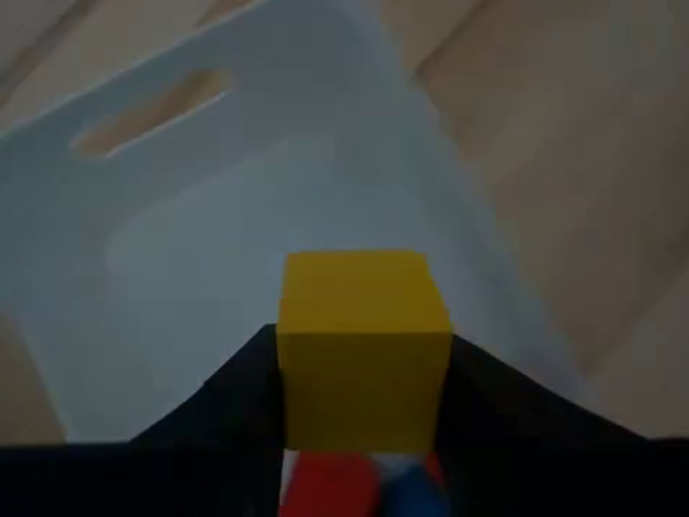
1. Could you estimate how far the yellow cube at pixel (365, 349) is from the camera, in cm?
7.9 centimetres
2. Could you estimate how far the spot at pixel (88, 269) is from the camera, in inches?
7.9 inches
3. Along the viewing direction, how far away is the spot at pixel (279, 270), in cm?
20.0 centimetres
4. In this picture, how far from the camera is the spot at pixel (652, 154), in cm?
20.5 centimetres
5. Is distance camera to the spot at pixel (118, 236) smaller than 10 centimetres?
nope
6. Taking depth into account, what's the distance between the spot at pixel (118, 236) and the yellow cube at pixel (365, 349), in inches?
6.4 inches
